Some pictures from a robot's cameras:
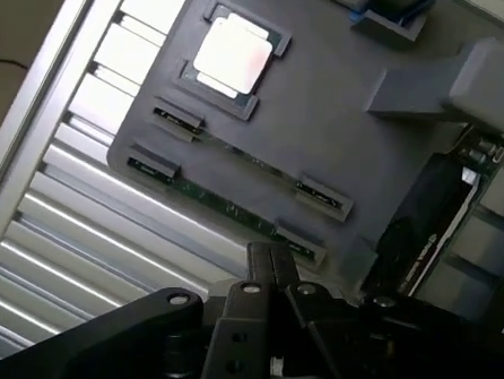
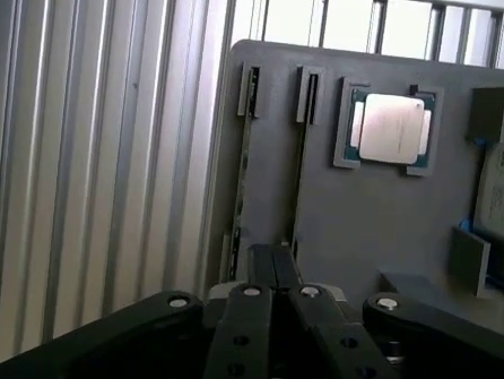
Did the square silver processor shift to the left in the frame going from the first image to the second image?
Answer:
no
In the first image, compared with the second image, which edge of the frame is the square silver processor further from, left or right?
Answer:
right
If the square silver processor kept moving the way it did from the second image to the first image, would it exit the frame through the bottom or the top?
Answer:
the top
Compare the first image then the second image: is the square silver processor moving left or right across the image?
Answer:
right
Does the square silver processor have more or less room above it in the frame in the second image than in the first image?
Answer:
more
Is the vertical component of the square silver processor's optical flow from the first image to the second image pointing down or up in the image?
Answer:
down
